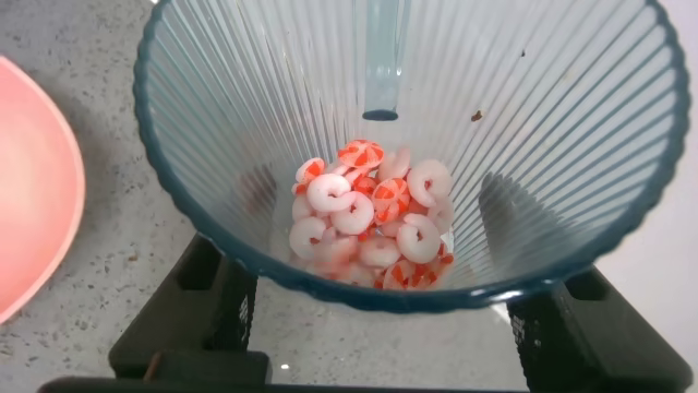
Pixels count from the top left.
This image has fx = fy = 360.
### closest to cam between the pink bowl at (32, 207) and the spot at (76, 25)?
The pink bowl at (32, 207).

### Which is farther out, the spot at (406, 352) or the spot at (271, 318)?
The spot at (406, 352).

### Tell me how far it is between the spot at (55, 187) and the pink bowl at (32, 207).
Approximately 25 mm.

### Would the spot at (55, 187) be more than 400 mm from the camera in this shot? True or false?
False.

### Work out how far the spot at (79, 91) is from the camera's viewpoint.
Approximately 234 mm.

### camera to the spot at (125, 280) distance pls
Approximately 221 mm.

